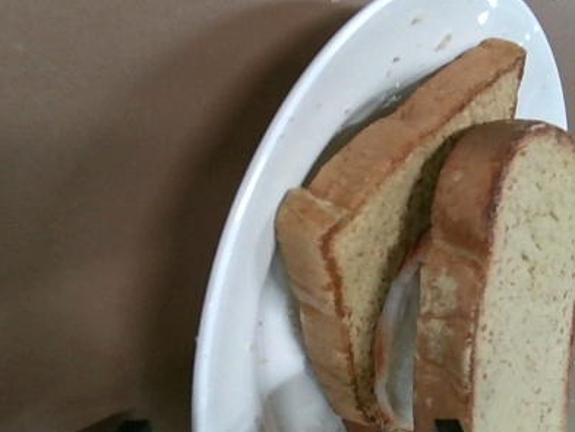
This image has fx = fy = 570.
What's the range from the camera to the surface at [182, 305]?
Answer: 15.8 centimetres
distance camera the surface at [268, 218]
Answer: 14.0 centimetres
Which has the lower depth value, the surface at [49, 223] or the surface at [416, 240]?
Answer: the surface at [49, 223]
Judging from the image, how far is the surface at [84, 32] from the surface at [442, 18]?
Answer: 10.4 centimetres
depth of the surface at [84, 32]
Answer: 12.5 centimetres
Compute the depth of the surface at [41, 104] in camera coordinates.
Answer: 12.2 centimetres
